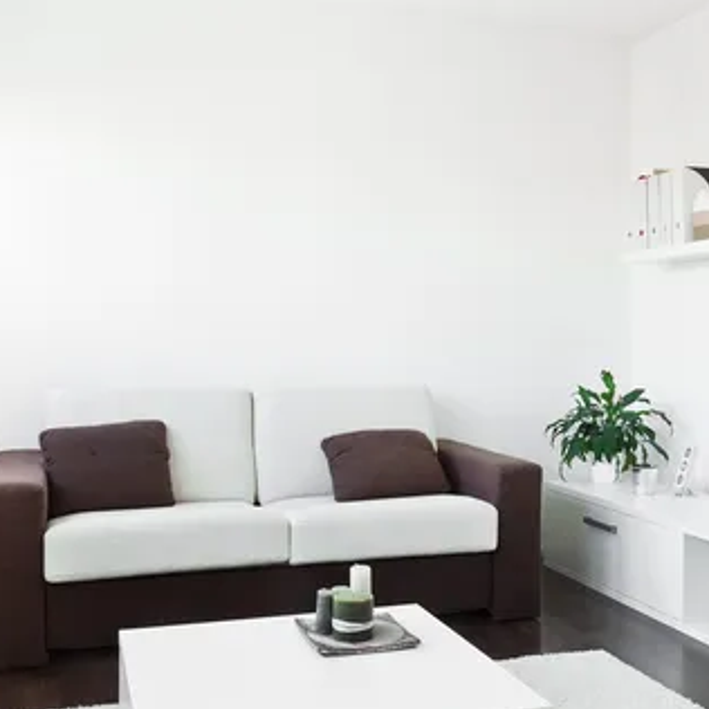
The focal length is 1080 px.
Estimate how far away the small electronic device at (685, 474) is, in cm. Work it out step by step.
Endpoints: (688, 446), (681, 496)
Real size ≈ 22.5 cm
Apparent size = √((688 - 681)² + (496 - 446)²) = 50 px
Depth = focal length · real size / apparent size = 1080 · 22.5 / 50 = 486.0 cm
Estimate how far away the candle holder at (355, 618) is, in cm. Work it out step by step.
Endpoints: (350, 587), (350, 642)
Real size ≈ 14.1 cm
Apparent size = 642 - 587 = 55 px
Depth = focal length · real size / apparent size = 1080 · 14.1 / 55 = 276.9 cm
